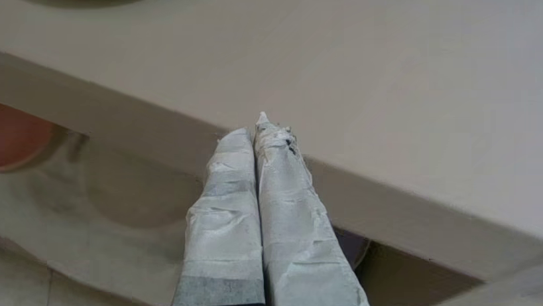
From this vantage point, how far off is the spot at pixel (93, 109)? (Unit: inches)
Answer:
Maybe 11.9 in.
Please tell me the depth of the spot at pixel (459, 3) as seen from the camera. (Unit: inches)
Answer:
Its depth is about 15.1 in.
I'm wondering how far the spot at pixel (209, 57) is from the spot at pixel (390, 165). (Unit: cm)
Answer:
It comes to 14.2 cm.
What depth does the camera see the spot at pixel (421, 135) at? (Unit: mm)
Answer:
I'd estimate 299 mm.
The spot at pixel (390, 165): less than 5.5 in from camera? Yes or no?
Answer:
No
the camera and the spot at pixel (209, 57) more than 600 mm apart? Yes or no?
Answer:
No
